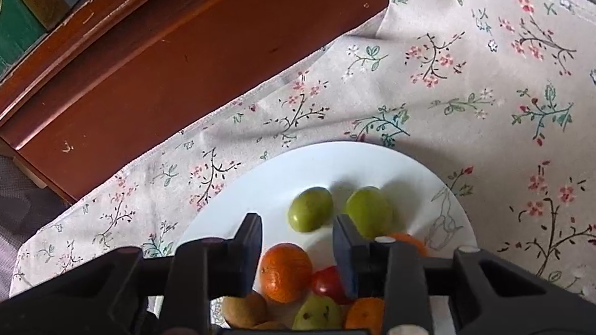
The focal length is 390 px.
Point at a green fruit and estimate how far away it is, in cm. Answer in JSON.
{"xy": [309, 208], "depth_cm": 23.5}
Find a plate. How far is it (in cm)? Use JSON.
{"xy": [236, 198], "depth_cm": 27.6}
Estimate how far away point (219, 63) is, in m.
0.331
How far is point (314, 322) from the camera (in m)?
0.168
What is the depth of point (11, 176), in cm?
49.8
